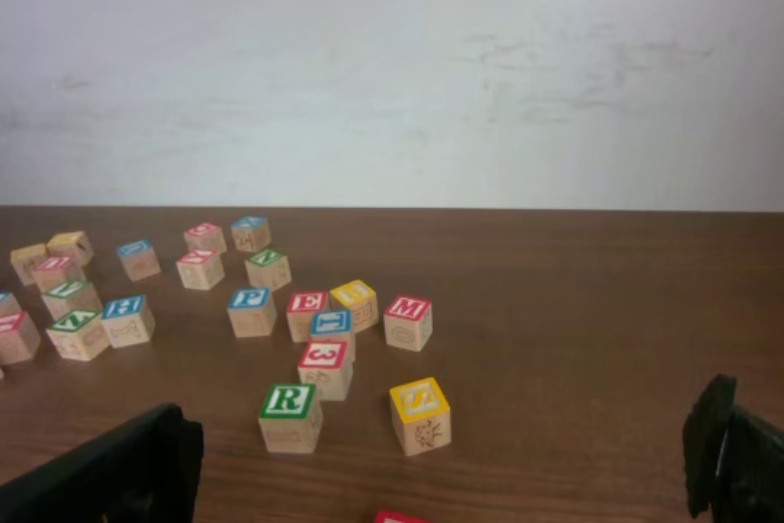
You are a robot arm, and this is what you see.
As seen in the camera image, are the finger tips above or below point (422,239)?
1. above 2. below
2. below
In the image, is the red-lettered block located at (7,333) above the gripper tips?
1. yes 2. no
1. yes
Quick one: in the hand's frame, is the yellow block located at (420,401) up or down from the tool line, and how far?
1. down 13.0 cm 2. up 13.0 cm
1. down 13.0 cm
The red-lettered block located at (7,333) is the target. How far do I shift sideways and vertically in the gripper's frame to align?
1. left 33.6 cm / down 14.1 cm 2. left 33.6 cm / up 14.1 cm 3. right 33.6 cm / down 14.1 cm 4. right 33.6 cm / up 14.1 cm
1. left 33.6 cm / down 14.1 cm
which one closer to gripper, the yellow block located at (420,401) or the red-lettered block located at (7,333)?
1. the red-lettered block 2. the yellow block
2. the yellow block
